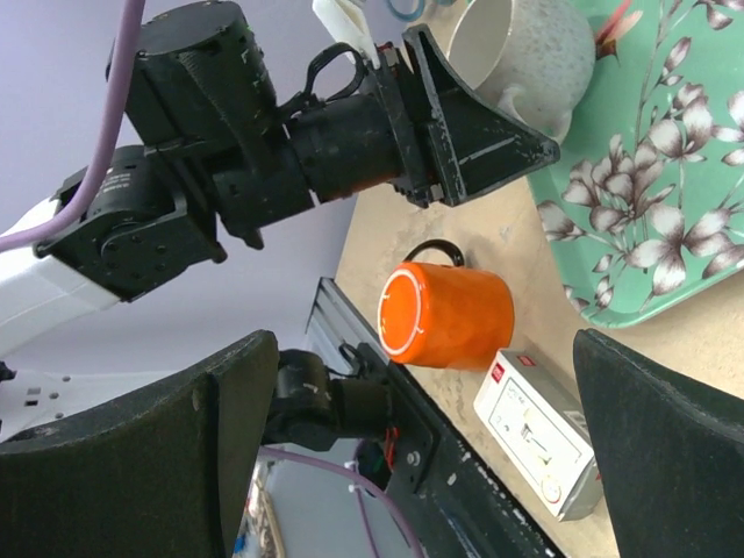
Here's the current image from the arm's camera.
If you index the photo as a matrix with rows counted from the top, does the black handle @ (440, 244) sit in a later row than the white mug @ (521, 47)?
Answer:
yes
Does the white mug @ (521, 47) fail to be farther from the camera than the black handle @ (440, 244)?
Answer:
yes
